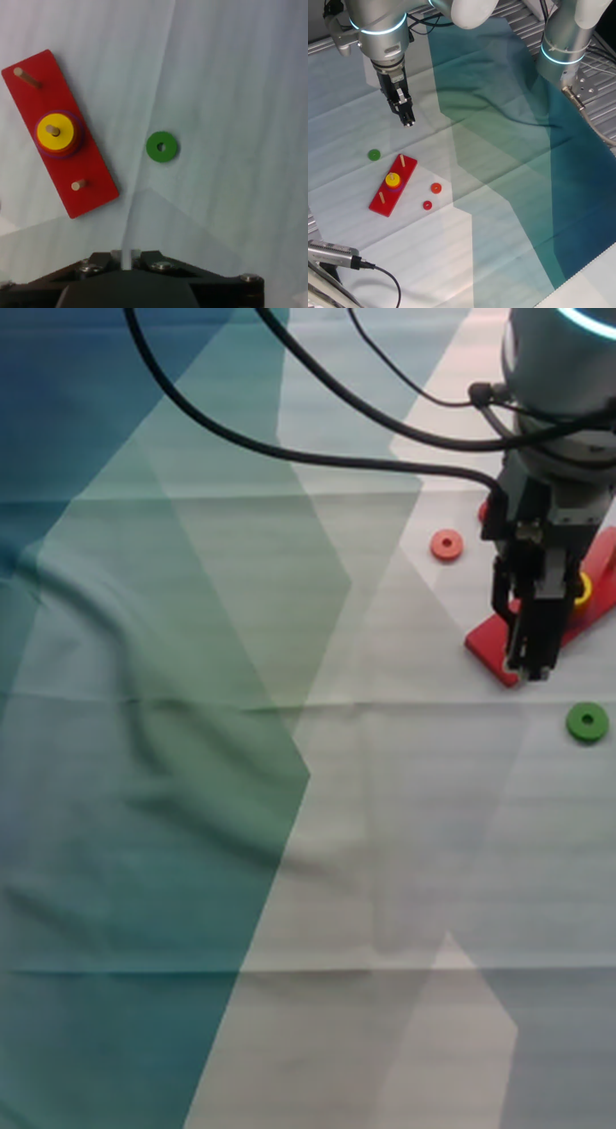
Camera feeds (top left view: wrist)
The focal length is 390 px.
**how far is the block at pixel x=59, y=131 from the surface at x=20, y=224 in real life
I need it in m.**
0.118 m.

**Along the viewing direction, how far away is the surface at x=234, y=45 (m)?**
0.434 m.

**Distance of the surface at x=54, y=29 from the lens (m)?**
0.423 m.

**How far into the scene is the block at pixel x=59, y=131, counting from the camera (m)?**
0.379 m.

